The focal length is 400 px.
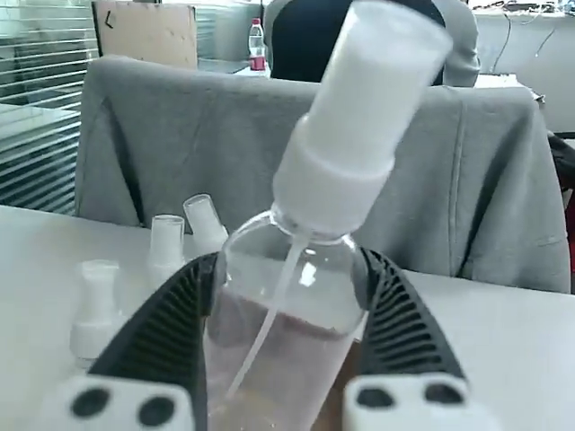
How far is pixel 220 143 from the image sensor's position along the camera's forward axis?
42.4 centimetres

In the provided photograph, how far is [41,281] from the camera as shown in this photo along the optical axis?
462 mm

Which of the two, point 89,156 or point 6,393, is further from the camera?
point 89,156

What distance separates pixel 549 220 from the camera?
396 millimetres

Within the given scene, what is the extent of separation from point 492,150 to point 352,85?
0.33 m

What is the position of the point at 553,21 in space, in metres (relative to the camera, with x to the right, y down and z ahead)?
(1.253, -0.943, 1.962)

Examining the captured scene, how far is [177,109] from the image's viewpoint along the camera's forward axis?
0.42 m

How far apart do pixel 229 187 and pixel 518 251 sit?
0.31m

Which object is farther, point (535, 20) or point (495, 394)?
point (535, 20)

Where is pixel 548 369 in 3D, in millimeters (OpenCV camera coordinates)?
(216, 132, 347)

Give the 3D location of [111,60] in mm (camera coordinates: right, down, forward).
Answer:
(-200, -169, 442)

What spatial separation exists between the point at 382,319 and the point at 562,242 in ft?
1.30

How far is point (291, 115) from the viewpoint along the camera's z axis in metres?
0.40

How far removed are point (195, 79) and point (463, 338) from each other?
362 mm

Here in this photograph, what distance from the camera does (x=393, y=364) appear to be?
0.09 metres

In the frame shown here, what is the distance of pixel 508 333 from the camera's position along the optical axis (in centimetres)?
38.3

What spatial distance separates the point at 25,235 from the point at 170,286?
56.1 cm

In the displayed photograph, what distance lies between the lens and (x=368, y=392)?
0.08m

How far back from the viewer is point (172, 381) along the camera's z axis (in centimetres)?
8.6

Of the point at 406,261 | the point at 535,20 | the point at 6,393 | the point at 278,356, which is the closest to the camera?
the point at 278,356

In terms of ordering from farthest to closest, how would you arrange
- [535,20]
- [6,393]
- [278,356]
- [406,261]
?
1. [535,20]
2. [406,261]
3. [6,393]
4. [278,356]

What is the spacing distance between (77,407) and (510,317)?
1.382 feet

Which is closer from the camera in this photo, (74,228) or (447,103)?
(447,103)
